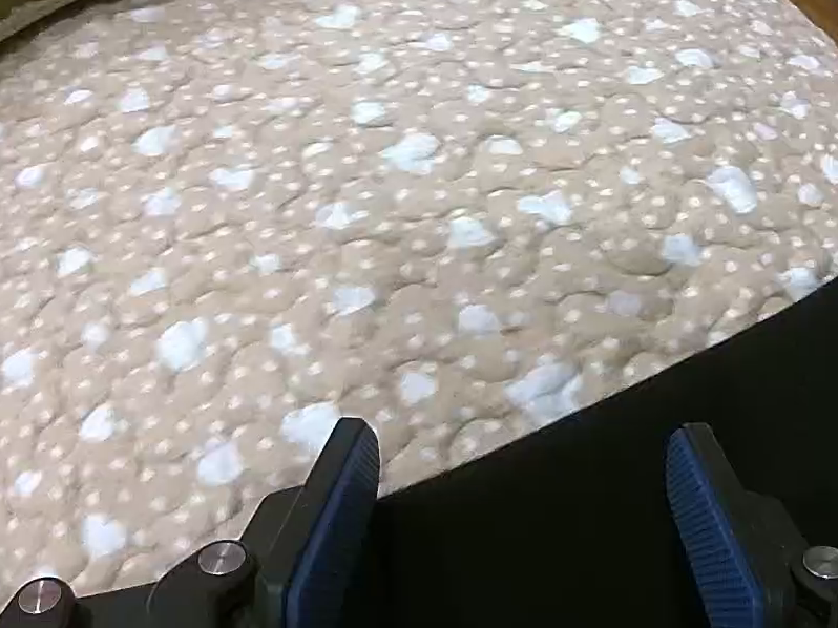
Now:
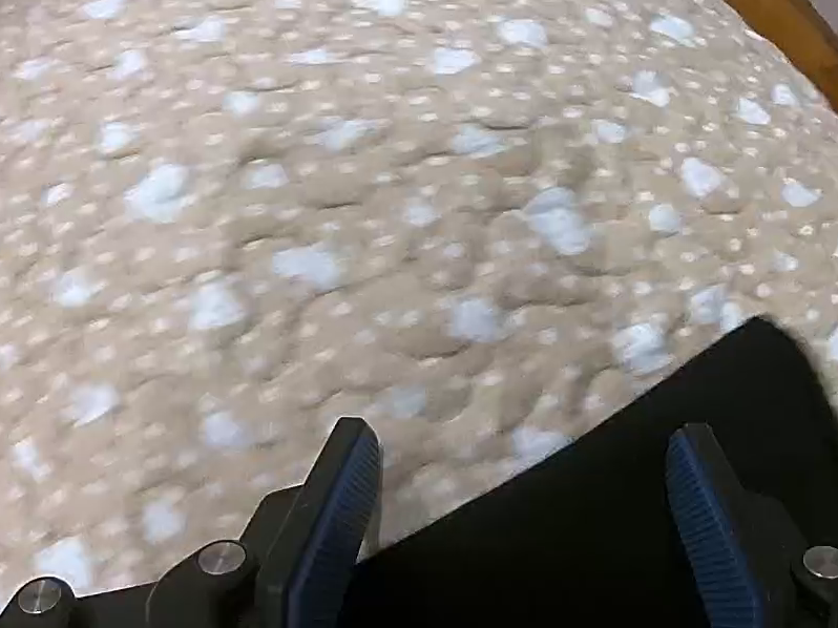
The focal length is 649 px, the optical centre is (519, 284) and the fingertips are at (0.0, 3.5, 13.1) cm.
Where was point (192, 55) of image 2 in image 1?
[429, 58]
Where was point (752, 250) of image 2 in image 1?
out of view
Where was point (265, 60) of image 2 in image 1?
[491, 66]
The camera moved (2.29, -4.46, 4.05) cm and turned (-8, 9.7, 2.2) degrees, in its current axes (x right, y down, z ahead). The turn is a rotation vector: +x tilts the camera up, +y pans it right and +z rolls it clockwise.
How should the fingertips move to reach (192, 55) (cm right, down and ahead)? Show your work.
Same point in image 1: (429, 58)
Lens distortion: too large to triangulate
Estimated depth ≈ 17.0 cm
Right of the camera ≈ -9.9 cm
Down from the camera ≈ -7.0 cm
Offset = (right, down, depth) - fingertips = (-9.9, -7.0, 17.0) - (0.0, 3.5, 13.1) = (-9.9, -10.5, 3.9) cm
Between the fingers? no
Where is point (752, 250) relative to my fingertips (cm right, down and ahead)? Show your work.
Same point in image 1: out of view, so can't triangulate
Estimated depth ≈ 17.1 cm
Right of the camera ≈ 6.4 cm
Down from the camera ≈ -1.0 cm
Offset = (right, down, depth) - fingertips = (6.4, -1.0, 17.1) - (0.0, 3.5, 13.1) = (6.4, -4.5, 4.0) cm
Between the fingers? no
